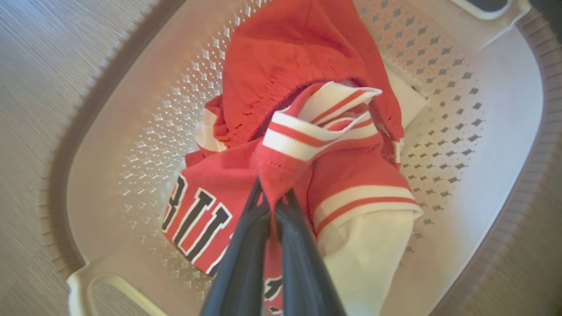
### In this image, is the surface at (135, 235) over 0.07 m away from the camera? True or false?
true

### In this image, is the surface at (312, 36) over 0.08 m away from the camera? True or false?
true

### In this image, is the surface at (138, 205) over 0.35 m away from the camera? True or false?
false

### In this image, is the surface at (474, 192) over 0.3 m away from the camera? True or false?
false

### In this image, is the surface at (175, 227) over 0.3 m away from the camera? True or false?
false

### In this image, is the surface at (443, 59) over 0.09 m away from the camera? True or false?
true

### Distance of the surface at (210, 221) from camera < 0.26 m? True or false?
true

